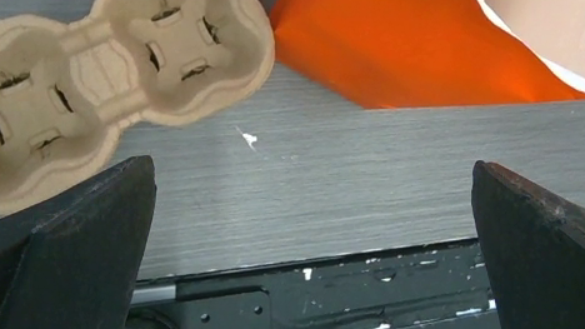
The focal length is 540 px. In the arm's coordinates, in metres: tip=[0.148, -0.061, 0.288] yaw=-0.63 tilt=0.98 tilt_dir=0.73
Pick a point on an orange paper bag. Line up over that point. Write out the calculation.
Orange paper bag: at (385, 29)
Going straight down, the gripper lands at: (208, 153)
Error right in the image ≈ 0.063 m
Error up in the image ≈ 0.061 m
Image right, in the arm's axes = (cos(yaw), sin(yaw)) = (cos(-0.63), sin(-0.63)) = (0.808, -0.589)
Image up, in the arm's axes = (-sin(yaw), cos(yaw)) = (0.589, 0.808)
Move = error right × image right + error up × image up = 0.063 × (0.808, -0.589) + 0.061 × (0.589, 0.808) = (0.087, 0.012) m
Target = tip + move = (0.148, -0.061) + (0.087, 0.012) = (0.235, -0.049) m
Distance to move = √(0.087² + 0.012²) = 0.088 m
Already lined up (within 0.02 m)? 0.088 ≥ 0.02, so no
